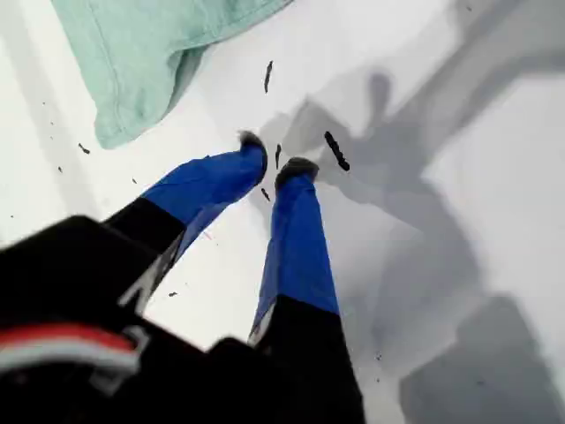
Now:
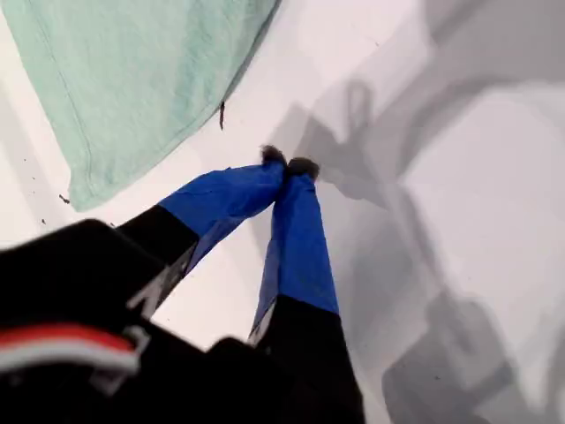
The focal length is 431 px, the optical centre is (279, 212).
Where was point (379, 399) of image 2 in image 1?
[397, 401]
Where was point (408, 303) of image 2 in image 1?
[441, 311]
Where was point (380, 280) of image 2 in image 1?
[412, 284]
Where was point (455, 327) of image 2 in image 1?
[491, 341]
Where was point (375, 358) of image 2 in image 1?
[397, 361]
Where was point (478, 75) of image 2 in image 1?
out of view
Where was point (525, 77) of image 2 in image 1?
out of view
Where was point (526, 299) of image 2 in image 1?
out of view
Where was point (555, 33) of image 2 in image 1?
out of view
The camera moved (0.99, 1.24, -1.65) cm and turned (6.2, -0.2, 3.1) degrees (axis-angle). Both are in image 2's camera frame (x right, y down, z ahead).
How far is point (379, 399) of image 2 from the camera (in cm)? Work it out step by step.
Same point in image 1: (397, 401)
Lens distortion: small
With the camera's turn undone = (397, 401) rotated by (-6.2, 0.2, -3.1) degrees = (417, 453)
Parallax in y = 453 - 399 = 54 px
Pixels from centre = 453 - 212 = 241 px
Depth = (focal length × move down - pixels from centre × move ahead) / parallax = (431 × 1.24 - 241 × (-1.65)) / 54 = (534.44 - (-397.65)) / 54 = 932.09 / 54 = 17.3 cm
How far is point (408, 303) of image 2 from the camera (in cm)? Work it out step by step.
Same point in image 1: (441, 311)
Lens distortion: small
With the camera's turn undone = (441, 311) rotated by (-6.2, 0.2, -3.1) degrees = (454, 352)
Parallax in y = 352 - 303 = 49 px
Pixels from centre = 352 - 212 = 140 px
Depth = (focal length × move down - pixels from centre × move ahead) / parallax = (431 × 1.24 - 140 × (-1.65)) / 49 = (534.44 - (-231)) / 49 = 765.44 / 49 = 15.6 cm
